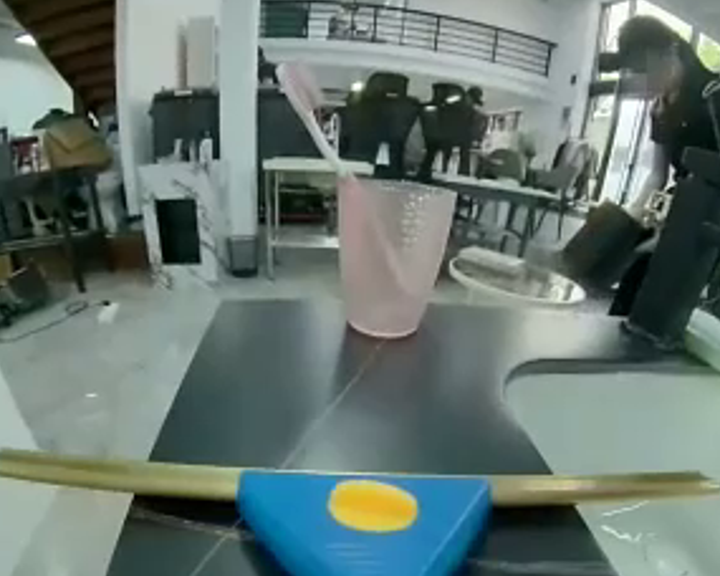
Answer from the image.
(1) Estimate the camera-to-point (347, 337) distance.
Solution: Depth: 29.7 cm.
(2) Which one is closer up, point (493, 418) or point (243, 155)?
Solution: Point (493, 418), by the look of it.
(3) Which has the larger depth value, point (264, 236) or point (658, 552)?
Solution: Probably point (264, 236).
